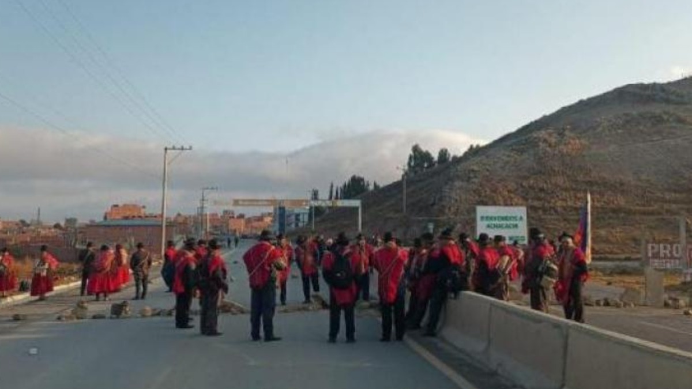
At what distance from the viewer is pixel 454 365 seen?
10695 millimetres

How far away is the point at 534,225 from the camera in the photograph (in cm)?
7038

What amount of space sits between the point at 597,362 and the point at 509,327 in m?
2.88

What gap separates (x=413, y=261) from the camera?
49.4 feet

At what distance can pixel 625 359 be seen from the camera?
6613 millimetres

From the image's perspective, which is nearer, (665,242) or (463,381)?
(463,381)

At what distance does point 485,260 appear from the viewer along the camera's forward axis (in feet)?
48.4

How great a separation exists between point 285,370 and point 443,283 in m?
4.02

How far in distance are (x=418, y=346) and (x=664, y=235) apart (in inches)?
2375

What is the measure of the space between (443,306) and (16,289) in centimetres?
1759

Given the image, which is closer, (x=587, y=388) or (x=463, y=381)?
(x=587, y=388)

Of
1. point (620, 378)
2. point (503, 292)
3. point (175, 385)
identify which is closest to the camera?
point (620, 378)

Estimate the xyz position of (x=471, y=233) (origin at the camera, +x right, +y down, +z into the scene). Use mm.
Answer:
(9917, 3055, 68562)

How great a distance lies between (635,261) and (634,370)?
5445 cm

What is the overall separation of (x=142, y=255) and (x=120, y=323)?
777cm

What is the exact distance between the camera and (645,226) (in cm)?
7162

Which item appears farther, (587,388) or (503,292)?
(503,292)

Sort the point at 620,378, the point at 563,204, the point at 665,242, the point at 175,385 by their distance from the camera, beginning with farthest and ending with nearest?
the point at 563,204, the point at 665,242, the point at 175,385, the point at 620,378

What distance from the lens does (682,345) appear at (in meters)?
14.2

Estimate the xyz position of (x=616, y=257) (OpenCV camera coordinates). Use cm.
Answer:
(1936, 450, 6212)

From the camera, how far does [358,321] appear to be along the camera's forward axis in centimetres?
1641

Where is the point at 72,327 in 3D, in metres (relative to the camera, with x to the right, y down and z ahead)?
(-4.88, 2.38, 15.51)

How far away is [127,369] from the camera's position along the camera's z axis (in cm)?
1036
